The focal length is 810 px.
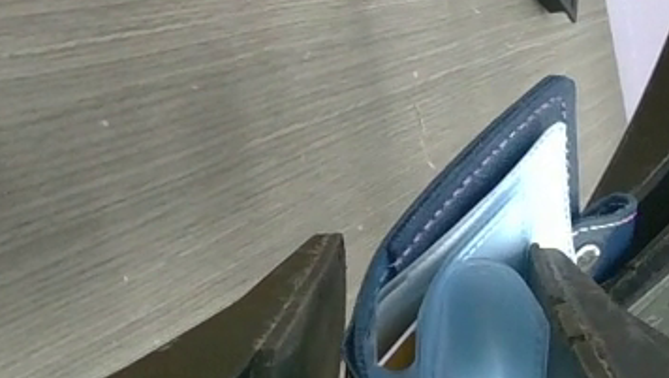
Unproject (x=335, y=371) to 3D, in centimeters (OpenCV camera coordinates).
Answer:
(0.1, 2.6, 11.8)

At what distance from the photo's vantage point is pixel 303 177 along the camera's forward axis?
0.367 metres

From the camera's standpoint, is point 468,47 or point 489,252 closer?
point 489,252

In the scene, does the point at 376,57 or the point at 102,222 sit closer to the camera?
the point at 102,222

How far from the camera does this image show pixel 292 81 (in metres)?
0.366

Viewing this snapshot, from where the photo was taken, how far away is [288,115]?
1.190 feet

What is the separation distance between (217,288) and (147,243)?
37mm

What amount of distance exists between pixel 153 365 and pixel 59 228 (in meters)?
0.190

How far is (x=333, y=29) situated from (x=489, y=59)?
0.168 m

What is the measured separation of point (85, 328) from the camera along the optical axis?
27.5 cm

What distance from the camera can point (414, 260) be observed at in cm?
12.8

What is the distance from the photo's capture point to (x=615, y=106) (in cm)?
73.6

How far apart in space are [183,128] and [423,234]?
20.0 centimetres

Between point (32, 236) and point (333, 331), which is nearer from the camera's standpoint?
point (333, 331)

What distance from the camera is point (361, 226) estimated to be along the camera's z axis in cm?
39.7

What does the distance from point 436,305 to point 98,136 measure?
18.7 centimetres

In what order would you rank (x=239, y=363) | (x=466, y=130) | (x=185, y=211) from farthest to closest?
(x=466, y=130) > (x=185, y=211) > (x=239, y=363)

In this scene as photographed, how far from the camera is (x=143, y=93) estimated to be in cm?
30.1

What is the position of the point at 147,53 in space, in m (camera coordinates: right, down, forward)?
(-0.066, -0.049, 0.303)

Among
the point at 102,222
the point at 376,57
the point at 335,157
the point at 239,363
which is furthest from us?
the point at 376,57

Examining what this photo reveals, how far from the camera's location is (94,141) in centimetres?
28.3

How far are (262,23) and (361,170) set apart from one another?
90 millimetres

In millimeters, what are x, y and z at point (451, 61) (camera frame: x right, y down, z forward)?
(72, -78, 486)
